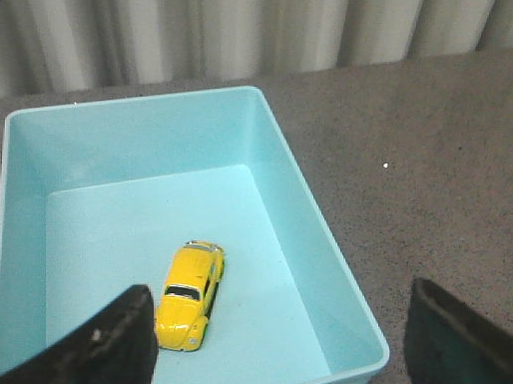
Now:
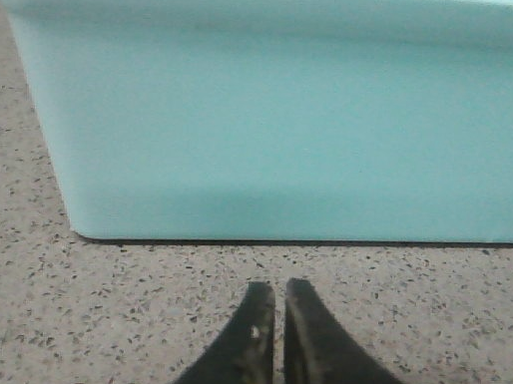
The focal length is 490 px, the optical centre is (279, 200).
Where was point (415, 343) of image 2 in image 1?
out of view
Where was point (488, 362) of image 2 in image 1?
out of view
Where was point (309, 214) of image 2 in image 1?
out of view
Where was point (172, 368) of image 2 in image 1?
out of view
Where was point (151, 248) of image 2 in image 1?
out of view
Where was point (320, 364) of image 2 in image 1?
on the gripper
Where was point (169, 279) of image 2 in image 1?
out of view
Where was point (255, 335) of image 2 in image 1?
on the gripper
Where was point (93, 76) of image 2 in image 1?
out of view
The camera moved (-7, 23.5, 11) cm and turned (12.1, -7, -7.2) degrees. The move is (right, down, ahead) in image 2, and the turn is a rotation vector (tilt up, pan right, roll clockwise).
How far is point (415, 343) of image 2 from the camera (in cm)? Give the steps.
In image 1: out of view, so can't triangulate
Estimated depth ≈ 17.0 cm
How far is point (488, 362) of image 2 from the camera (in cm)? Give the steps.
In image 1: out of view, so can't triangulate
Estimated depth ≈ 16.8 cm
